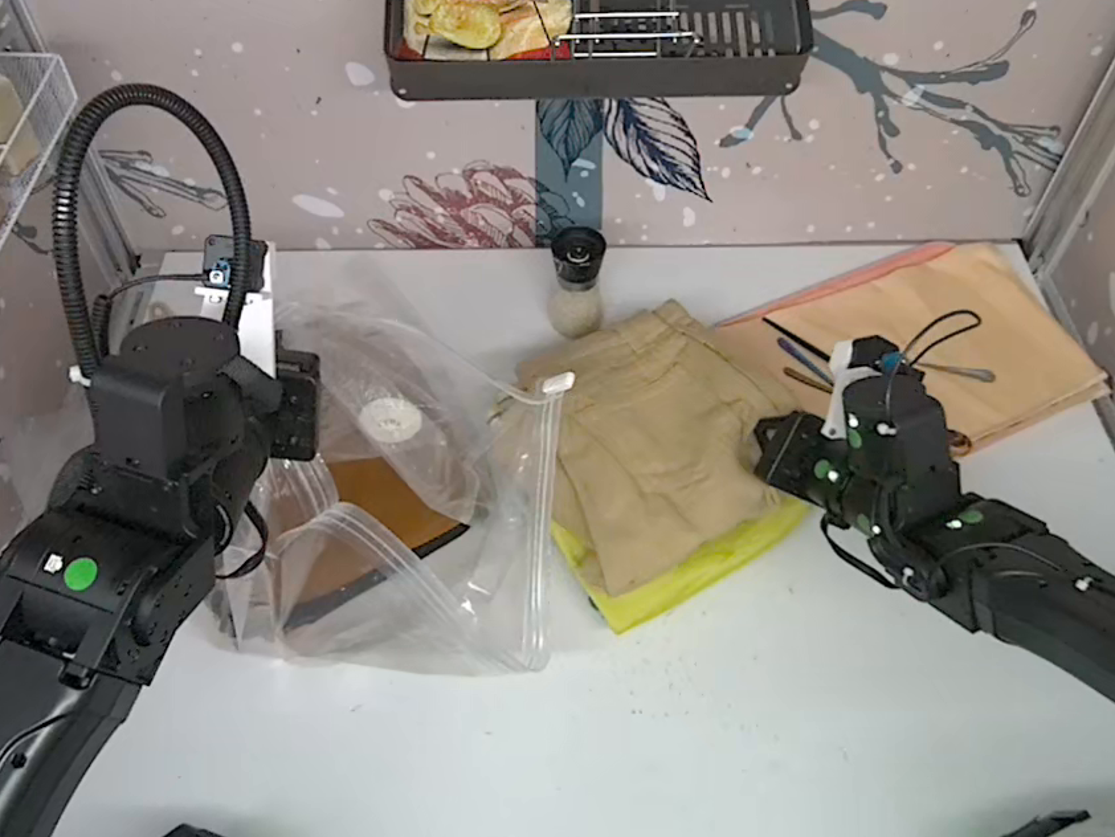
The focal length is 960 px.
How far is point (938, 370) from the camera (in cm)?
111.2
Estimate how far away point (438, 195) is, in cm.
123.5
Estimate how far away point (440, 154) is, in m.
1.198
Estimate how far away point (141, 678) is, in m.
0.461
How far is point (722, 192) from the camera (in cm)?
124.3
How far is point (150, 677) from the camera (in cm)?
46.9
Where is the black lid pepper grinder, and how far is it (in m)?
(578, 249), 1.078 m
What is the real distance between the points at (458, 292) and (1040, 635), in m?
0.783
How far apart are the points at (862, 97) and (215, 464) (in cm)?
92.2
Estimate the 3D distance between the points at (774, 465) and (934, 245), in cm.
59.5
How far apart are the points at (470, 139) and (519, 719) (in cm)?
66.5
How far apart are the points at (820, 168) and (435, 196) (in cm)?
49.1
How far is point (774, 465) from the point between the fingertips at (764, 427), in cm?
11.4
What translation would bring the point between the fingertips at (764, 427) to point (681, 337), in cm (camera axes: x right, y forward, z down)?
-6.2, 9.3, -8.2
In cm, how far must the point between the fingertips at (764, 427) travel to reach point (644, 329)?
18.3
